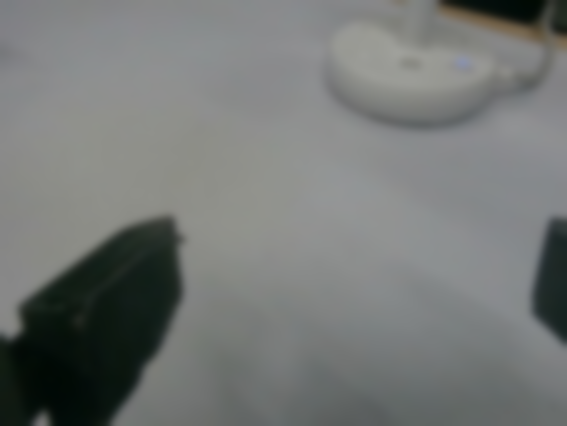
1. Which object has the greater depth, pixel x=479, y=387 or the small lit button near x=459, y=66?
the small lit button near x=459, y=66
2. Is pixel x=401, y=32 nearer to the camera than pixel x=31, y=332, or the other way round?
pixel x=31, y=332
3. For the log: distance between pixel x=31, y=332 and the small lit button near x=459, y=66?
25.4 centimetres
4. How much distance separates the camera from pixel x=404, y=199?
19.8 centimetres
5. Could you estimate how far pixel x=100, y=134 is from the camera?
24.4 centimetres
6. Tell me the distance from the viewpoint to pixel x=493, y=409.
12.7 centimetres
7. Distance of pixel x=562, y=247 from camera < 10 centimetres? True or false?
true
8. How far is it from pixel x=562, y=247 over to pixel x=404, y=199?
12.5 centimetres
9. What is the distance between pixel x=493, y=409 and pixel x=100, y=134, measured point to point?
24.7 centimetres
